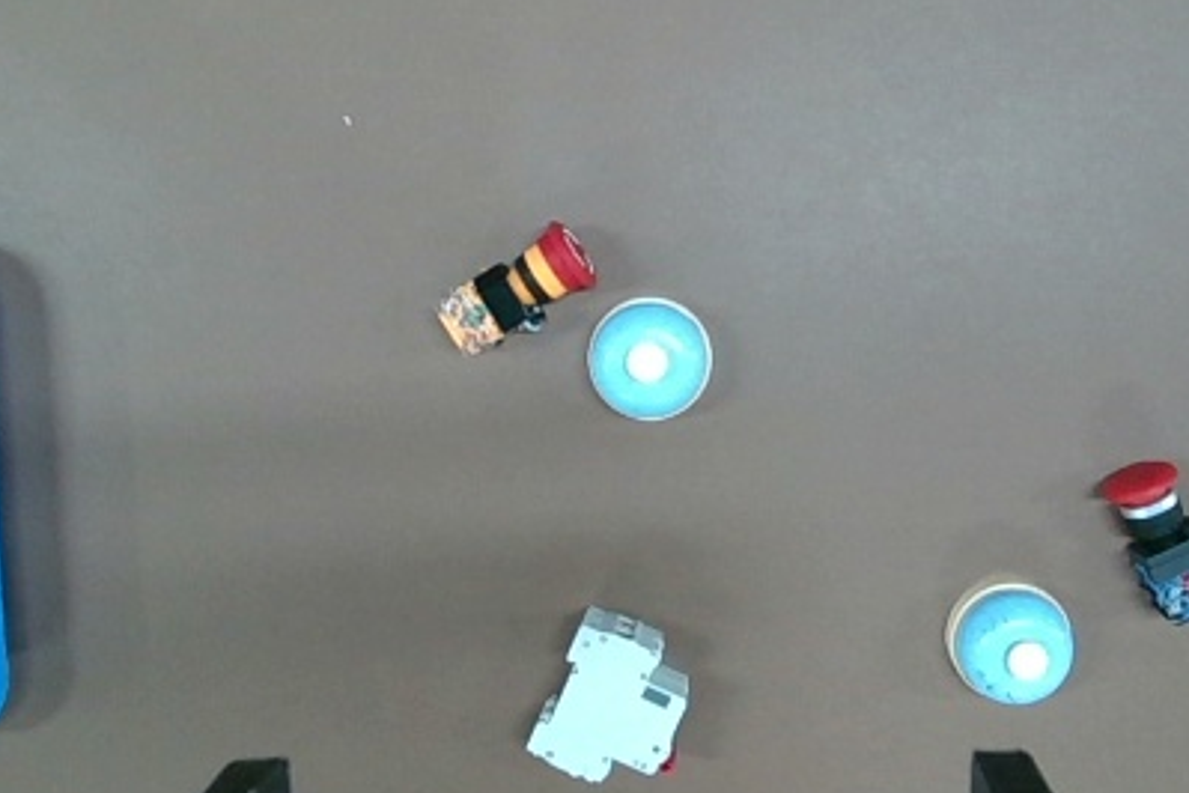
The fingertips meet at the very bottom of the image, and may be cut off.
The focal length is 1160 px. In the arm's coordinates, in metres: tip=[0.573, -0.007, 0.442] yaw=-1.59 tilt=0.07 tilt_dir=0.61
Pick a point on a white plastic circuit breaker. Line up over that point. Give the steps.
White plastic circuit breaker: pixel (618, 711)
Spot straight below the gripper: (711, 416)
Error right in the picture ≈ -0.048 m
Error up in the picture ≈ -0.147 m
Picture right, in the arm's axes = (cos(yaw), sin(yaw)) = (cos(-1.59), sin(-1.59)) = (-0.019, -1.000)
Picture up, in the arm's axes = (-sin(yaw), cos(yaw)) = (1.000, -0.019)
Move = error right * picture right + error up * picture up = -0.048 * (-0.019, -1.000) + (-0.147) * (1.000, -0.019) = (-0.146, 0.051) m
New position = tip + move = (0.573, -0.007) + (-0.146, 0.051) = (0.427, 0.044) m
Distance to move = sqrt((-0.146)^2 + 0.051^2) = 0.155 m
Already lined up (within 0.02 m)? 0.155 >= 0.02, so no
